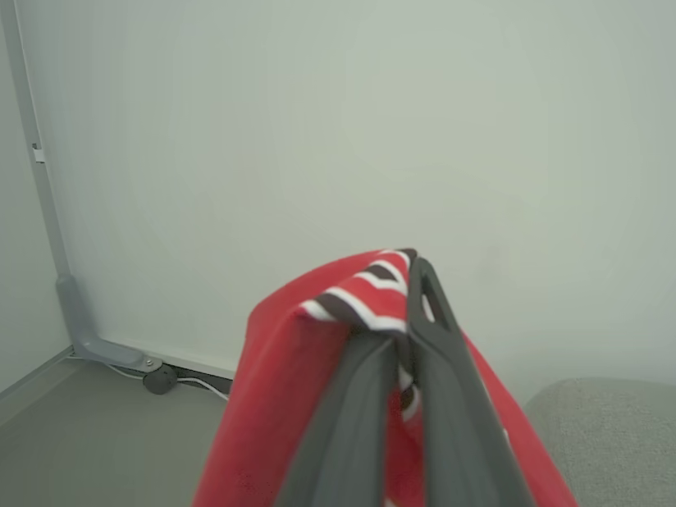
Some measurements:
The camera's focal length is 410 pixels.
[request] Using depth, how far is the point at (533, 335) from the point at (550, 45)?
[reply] about 40.2 centimetres
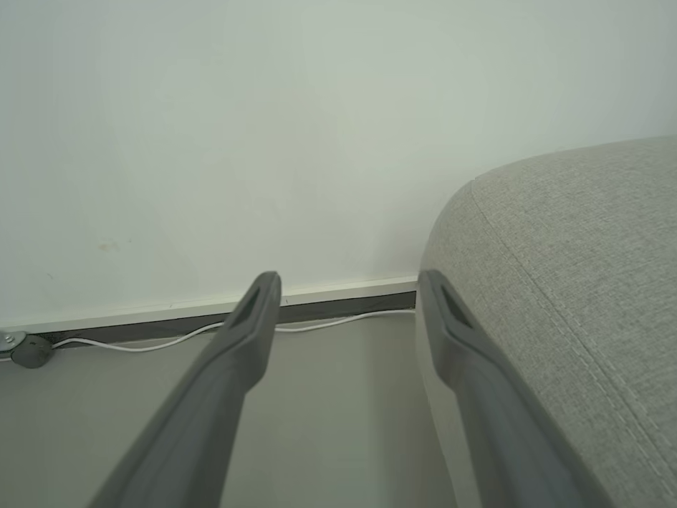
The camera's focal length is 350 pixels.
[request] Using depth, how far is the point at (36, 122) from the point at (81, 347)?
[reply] about 38.8 centimetres
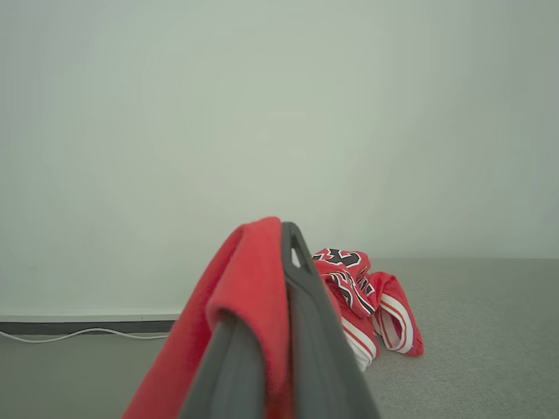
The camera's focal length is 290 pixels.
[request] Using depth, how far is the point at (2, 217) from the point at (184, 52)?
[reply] about 50.8 centimetres
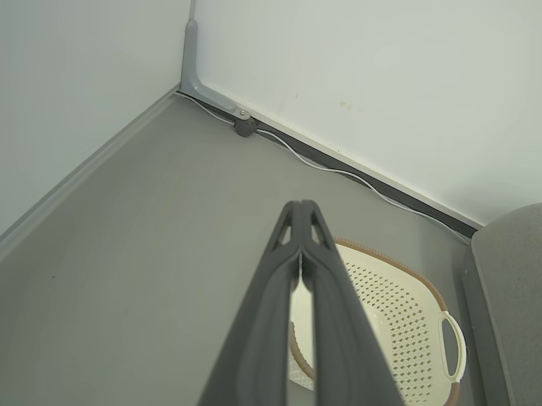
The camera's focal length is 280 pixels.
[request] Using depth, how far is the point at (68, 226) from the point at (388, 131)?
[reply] about 68.7 centimetres
